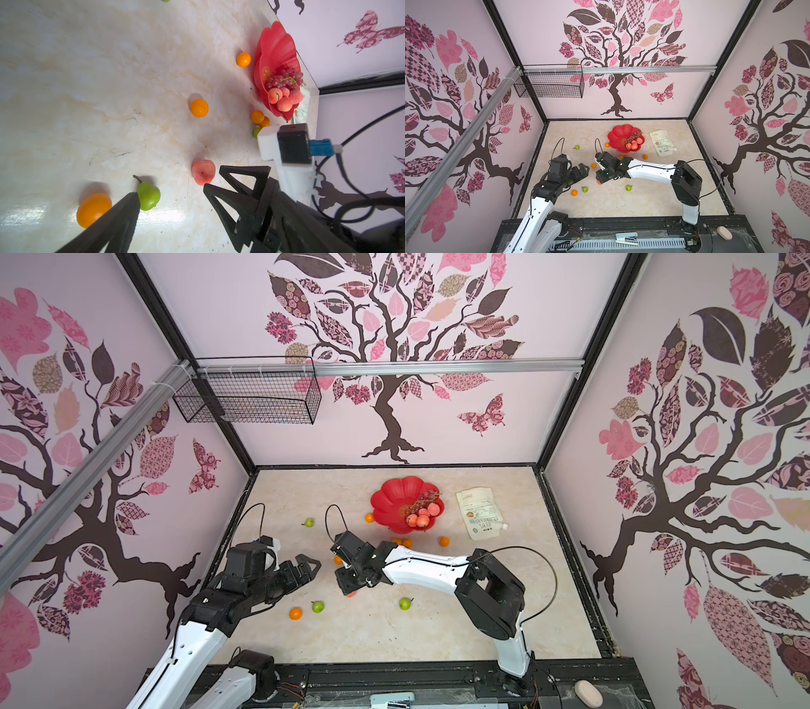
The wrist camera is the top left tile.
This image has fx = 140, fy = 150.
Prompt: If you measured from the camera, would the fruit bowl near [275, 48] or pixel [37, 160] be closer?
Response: Pixel [37, 160] is closer.

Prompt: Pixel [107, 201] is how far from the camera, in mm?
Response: Pixel [107, 201] sits about 171 millimeters away.

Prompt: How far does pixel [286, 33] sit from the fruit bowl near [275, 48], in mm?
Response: Looks like 40 millimeters.

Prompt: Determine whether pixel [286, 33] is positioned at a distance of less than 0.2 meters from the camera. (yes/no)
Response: No

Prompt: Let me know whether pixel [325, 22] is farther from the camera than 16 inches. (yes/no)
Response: Yes

